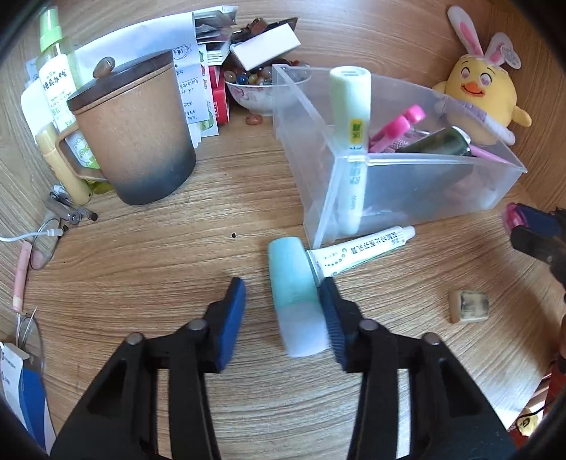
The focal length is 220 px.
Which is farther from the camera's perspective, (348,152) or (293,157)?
(293,157)

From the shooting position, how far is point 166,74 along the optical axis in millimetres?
105

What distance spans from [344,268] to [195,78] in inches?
8.39

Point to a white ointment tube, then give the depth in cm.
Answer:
(362, 253), 13.2 cm

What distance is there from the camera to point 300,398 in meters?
0.09

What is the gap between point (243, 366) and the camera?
102 millimetres

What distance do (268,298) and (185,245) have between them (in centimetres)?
7.0

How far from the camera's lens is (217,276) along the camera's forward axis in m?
0.13

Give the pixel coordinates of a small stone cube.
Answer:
[469, 306]

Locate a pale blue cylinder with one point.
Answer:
[294,294]

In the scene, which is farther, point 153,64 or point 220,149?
point 220,149

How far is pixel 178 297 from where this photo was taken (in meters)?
0.12

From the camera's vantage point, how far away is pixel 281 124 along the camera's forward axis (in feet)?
0.62

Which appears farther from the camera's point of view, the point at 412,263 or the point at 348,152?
the point at 412,263

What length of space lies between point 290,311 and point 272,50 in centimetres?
25.1

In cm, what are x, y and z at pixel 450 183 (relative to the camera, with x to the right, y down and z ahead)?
(11.4, -3.2, 11.4)

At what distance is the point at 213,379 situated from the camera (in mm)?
96

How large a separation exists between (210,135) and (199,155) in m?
0.04

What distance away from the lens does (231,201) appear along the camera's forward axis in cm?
16.8

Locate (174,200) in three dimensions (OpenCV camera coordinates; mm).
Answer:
(-92, -25, 169)

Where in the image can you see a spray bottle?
(58,69)

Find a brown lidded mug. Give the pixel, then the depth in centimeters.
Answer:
(136, 134), 11.3 centimeters
